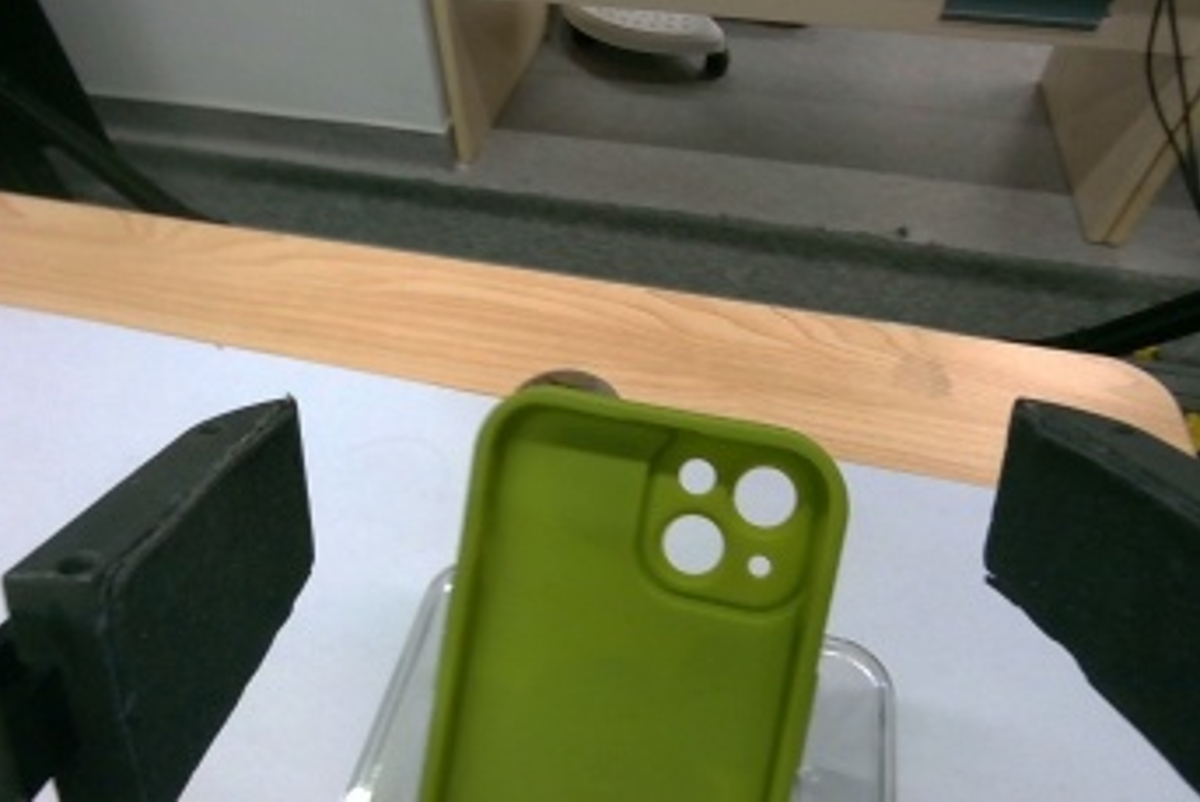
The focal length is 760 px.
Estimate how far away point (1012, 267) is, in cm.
129.6
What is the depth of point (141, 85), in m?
1.541
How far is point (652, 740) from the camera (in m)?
0.161
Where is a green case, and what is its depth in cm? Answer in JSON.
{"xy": [627, 677], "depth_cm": 16.2}
